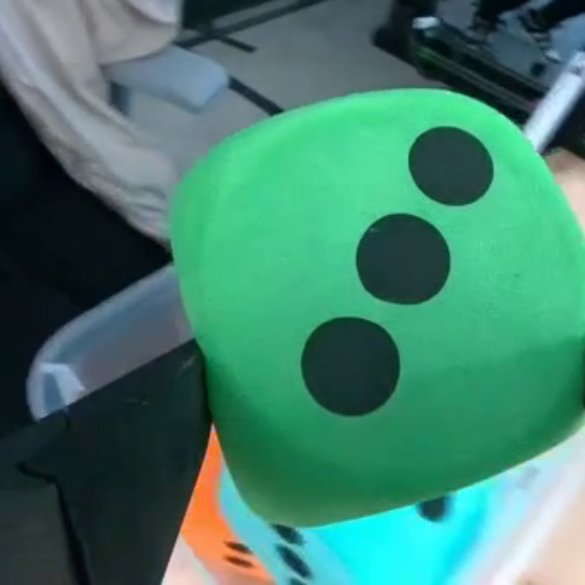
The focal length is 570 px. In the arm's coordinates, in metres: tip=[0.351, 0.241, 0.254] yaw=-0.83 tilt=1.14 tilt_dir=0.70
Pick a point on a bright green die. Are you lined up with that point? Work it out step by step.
Bright green die: at (397, 282)
Going straight down, the gripper lands at: (411, 366)
Error right in the image: about -0.005 m
Error up in the image: about 0.007 m
Image right, in the arm's axes = (cos(yaw), sin(yaw)) = (cos(-0.83), sin(-0.83)) = (0.675, -0.738)
Image up, in the arm's axes = (-sin(yaw), cos(yaw)) = (0.738, 0.675)
Move = error right * image right + error up * image up = -0.005 * (0.675, -0.738) + 0.007 * (0.738, 0.675) = (0.002, 0.008) m
New position = tip + move = (0.351, 0.241) + (0.002, 0.008) = (0.353, 0.249) m
Length of the move = sqrt(0.002^2 + 0.008^2) = 0.008 m
Lined up (within 0.02 m)? 0.008 < 0.02, so yes
